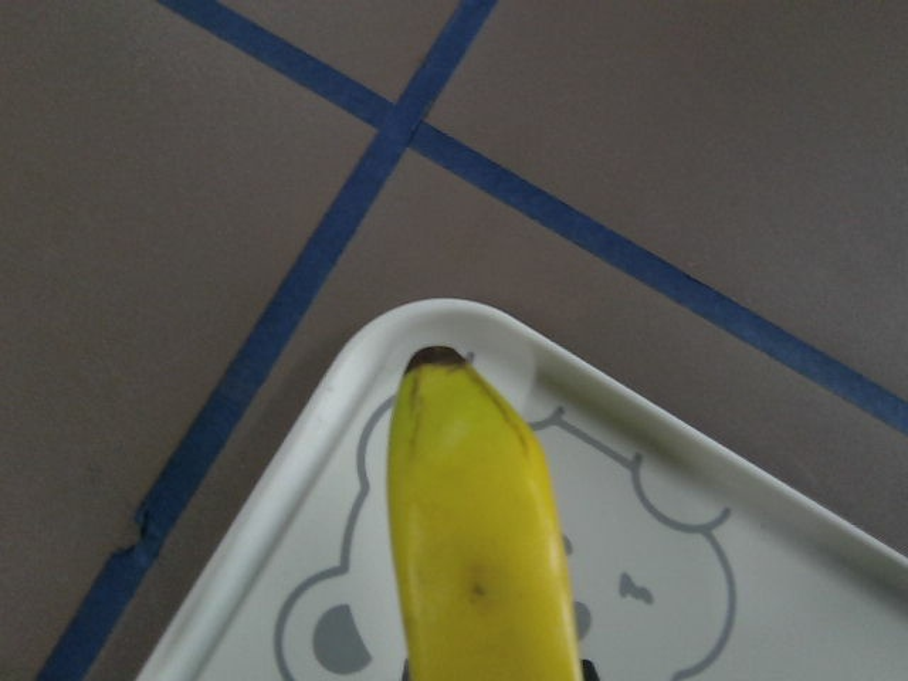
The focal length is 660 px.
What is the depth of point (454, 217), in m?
0.19
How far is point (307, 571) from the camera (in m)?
0.17
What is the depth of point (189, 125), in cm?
19.0
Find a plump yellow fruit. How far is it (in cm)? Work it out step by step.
Location: (480, 563)
Opposite edges: (392, 529), (555, 506)
Span in the image = √((555 - 392)² + (529 - 506)²) = 165 px
True span ≈ 3.1 cm
Distance from the camera = focal length · true span / span in the image = 660 · 3.1 / 165 = 12.4 cm
